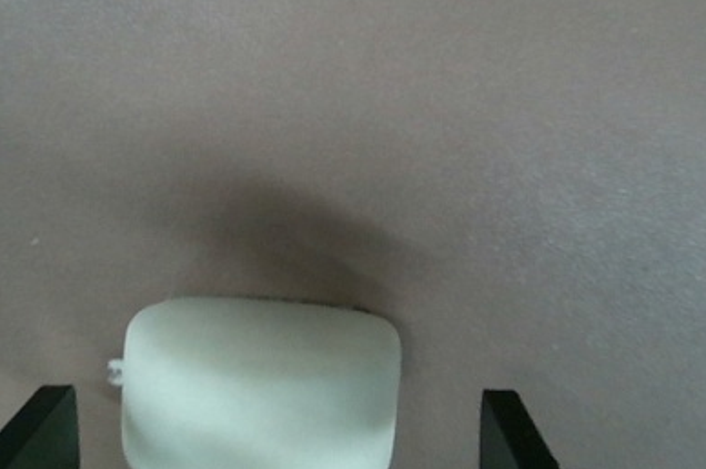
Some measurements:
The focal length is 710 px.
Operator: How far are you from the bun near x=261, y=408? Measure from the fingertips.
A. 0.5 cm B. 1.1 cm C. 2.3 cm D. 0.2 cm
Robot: C
